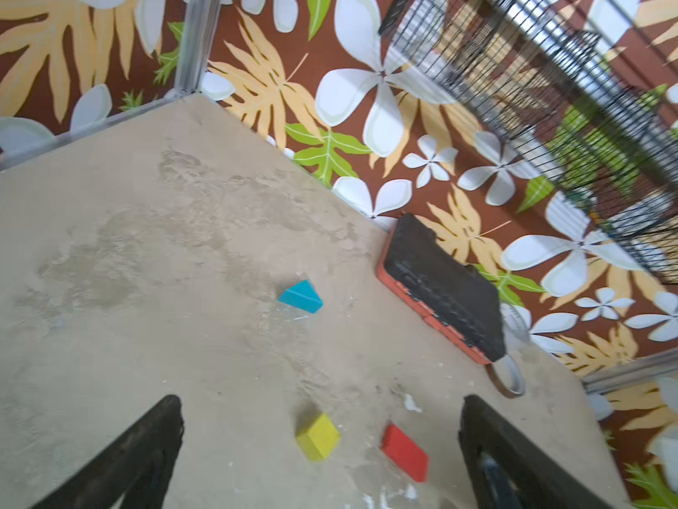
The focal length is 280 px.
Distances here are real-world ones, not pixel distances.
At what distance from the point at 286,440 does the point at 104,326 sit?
0.695 ft

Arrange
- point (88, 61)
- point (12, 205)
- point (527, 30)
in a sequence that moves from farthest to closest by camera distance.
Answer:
1. point (527, 30)
2. point (88, 61)
3. point (12, 205)

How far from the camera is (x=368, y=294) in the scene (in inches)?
19.66

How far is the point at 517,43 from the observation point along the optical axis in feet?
1.44

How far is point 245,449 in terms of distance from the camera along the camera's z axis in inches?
10.87

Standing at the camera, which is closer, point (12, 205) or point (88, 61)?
point (12, 205)

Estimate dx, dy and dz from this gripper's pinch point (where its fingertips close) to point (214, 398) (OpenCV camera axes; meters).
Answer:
(-0.120, 0.087, 0.189)

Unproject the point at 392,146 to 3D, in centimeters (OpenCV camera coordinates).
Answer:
(10.5, -20.3, 57.7)

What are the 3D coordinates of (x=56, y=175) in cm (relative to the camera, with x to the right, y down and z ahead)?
(-32.9, -8.6, 31.1)

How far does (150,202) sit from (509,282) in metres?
0.74

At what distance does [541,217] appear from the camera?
1.956 feet

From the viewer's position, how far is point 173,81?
547 millimetres

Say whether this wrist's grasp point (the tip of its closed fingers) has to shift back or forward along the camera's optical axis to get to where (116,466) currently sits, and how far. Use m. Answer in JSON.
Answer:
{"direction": "back", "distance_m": 0.032}

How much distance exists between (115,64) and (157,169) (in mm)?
170

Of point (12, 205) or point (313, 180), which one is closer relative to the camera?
point (12, 205)

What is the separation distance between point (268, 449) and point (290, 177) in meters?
0.43

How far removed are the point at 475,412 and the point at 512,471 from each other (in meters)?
0.02

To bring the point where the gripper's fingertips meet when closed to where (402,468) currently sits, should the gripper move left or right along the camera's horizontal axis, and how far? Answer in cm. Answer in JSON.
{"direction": "right", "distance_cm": 8.2}

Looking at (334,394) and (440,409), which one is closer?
(334,394)

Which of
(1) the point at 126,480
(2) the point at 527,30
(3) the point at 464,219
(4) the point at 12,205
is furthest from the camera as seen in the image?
(3) the point at 464,219

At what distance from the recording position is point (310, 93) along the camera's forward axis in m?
0.55

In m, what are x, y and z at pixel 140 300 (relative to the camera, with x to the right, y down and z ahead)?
(-0.212, 0.046, 0.293)

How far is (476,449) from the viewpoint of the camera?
0.292ft

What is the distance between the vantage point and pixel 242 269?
0.38 m

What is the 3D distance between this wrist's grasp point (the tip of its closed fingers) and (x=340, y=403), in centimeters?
29.3

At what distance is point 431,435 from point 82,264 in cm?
47.3

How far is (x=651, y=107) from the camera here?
440 mm
